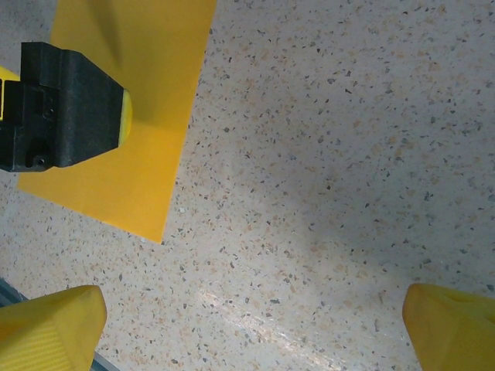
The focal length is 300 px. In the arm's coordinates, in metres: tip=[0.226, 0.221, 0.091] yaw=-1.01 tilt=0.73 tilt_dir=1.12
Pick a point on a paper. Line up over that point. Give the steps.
Paper: pixel (148, 44)
Going straight down, the gripper lands at: (316, 269)
Gap right in the image ≈ -0.124 m
Gap up in the image ≈ 0.169 m
Image right, in the arm's axes = (cos(yaw), sin(yaw)) = (cos(-1.01), sin(-1.01)) = (0.532, -0.847)
Image up, in the arm's axes = (-sin(yaw), cos(yaw)) = (0.847, 0.532)
Move = gap right × image right + gap up × image up = -0.124 × (0.532, -0.847) + 0.169 × (0.847, 0.532) = (0.077, 0.195) m
New position = tip + move = (0.226, 0.221) + (0.077, 0.195) = (0.303, 0.416) m
Distance to move = √(0.077² + 0.195²) = 0.210 m
Lined up to begin with (within 0.02 m)? 0.210 ≥ 0.02, so no
